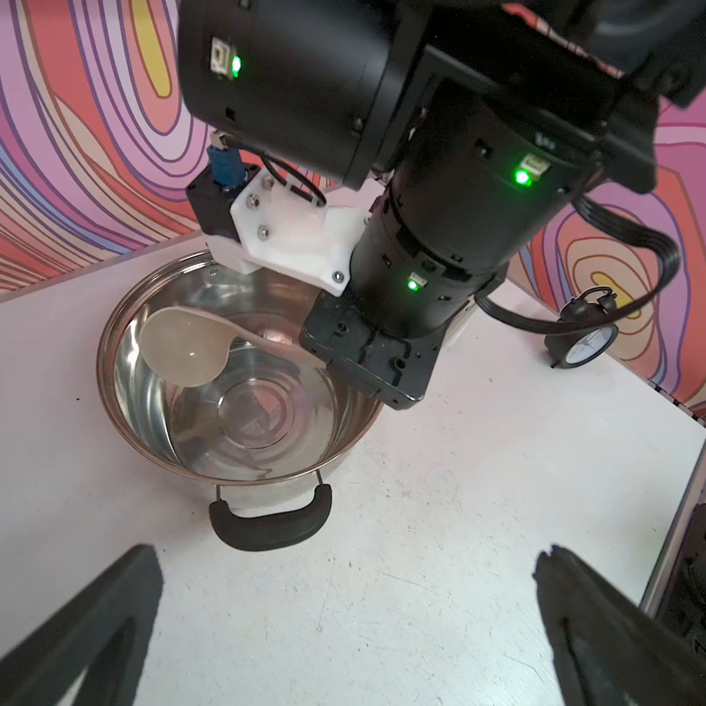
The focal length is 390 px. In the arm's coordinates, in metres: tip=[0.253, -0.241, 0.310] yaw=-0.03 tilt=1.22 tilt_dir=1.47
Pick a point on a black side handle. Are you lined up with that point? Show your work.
Black side handle: pixel (279, 530)
Going straight down, the gripper lands at: (284, 683)
Offset right in the image ~ -0.017 m
Offset up in the image ~ 0.066 m
Image right, in the arm's axes = (cos(yaw), sin(yaw)) = (cos(-0.03), sin(-0.03)) = (1.000, -0.030)
Image up, in the arm's axes = (-sin(yaw), cos(yaw)) = (0.030, 1.000)
Move = offset right * image right + offset up * image up = -0.017 * (1.000, -0.030) + 0.066 * (0.030, 1.000) = (-0.015, 0.067) m
New position = tip + move = (0.253, -0.241) + (-0.015, 0.067) = (0.238, -0.174) m
Length of the move = sqrt((-0.015)**2 + 0.067**2) = 0.069 m
Lined up (within 0.02 m)? 0.069 >= 0.02, so no
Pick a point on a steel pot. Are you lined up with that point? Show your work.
Steel pot: pixel (251, 435)
Going straight down, the gripper lands at: (284, 683)
Offset right in the image ~ -0.058 m
Offset up in the image ~ 0.199 m
Image right, in the arm's axes = (cos(yaw), sin(yaw)) = (cos(-0.03), sin(-0.03)) = (1.000, -0.030)
Image up, in the arm's axes = (-sin(yaw), cos(yaw)) = (0.030, 1.000)
Move = offset right * image right + offset up * image up = -0.058 * (1.000, -0.030) + 0.199 * (0.030, 1.000) = (-0.052, 0.201) m
New position = tip + move = (0.253, -0.241) + (-0.052, 0.201) = (0.201, -0.040) m
Length of the move = sqrt((-0.052)**2 + 0.201**2) = 0.208 m
Lined up (within 0.02 m)? 0.208 >= 0.02, so no
